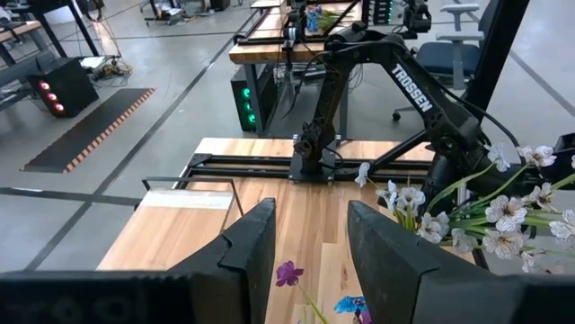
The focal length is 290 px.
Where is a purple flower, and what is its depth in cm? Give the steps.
Pixel: (288, 274)
Endpoints: (278, 269), (297, 281)
Apparent size = sqrt((297 - 278)^2 + (281 - 269)^2) = 22 px
Real size: about 2.7 cm
Depth = focal length * real size / apparent size = 290 * 2.7 / 22 = 35.6 cm
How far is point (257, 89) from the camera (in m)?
1.900
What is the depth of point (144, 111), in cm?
298.5
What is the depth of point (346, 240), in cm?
66.4
